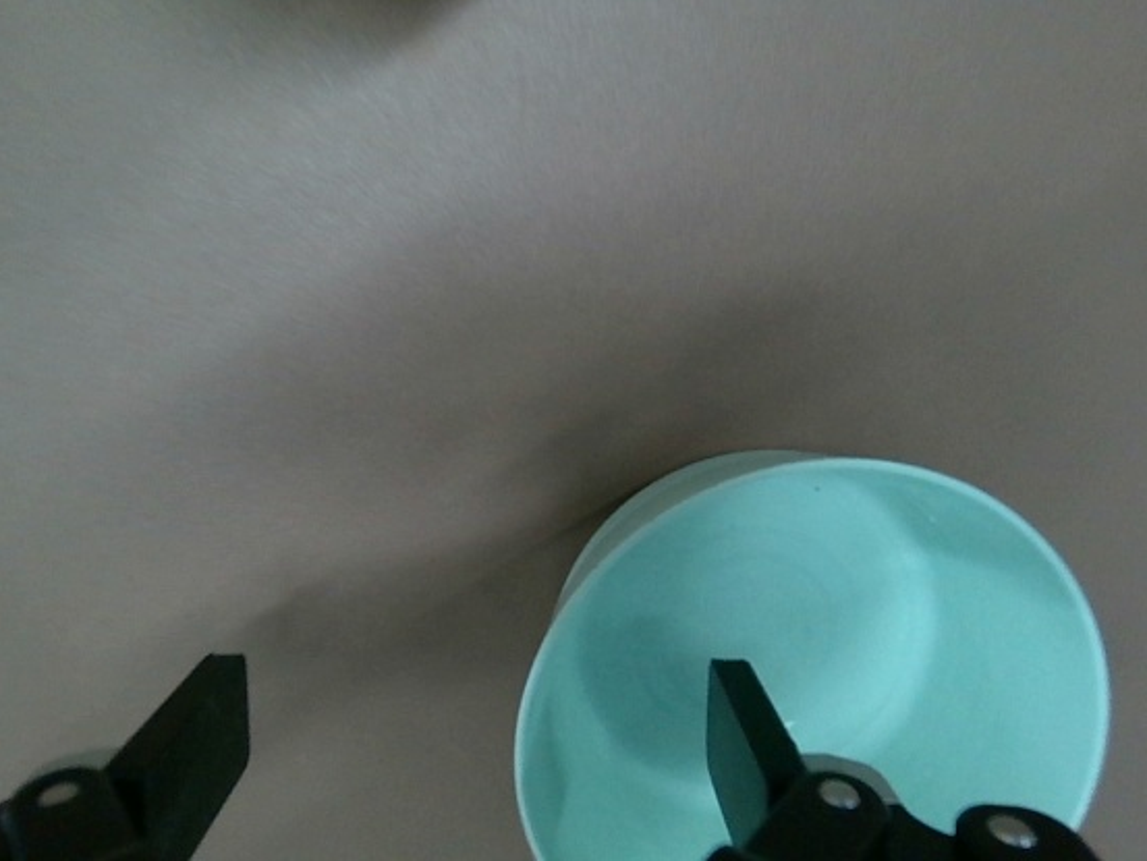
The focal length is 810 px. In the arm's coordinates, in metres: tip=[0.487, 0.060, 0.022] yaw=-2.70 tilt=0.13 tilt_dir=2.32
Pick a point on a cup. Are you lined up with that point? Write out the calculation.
Cup: at (919, 633)
Going straight down, the gripper lands at: (483, 590)
Error right in the picture ≈ 0.110 m
Error up in the picture ≈ -0.015 m
Picture right, in the arm's axes = (cos(yaw), sin(yaw)) = (cos(-2.70), sin(-2.70)) = (-0.904, -0.427)
Picture up, in the arm's axes = (-sin(yaw), cos(yaw)) = (0.427, -0.904)
Move = error right * picture right + error up * picture up = 0.110 * (-0.904, -0.427) + (-0.015) * (0.427, -0.904) = (-0.106, -0.033) m
Target = tip + move = (0.487, 0.060) + (-0.106, -0.033) = (0.381, 0.027) m
Length of the move = sqrt((-0.106)^2 + (-0.033)^2) = 0.111 m
Lined up (within 0.02 m)? 0.111 >= 0.02, so no
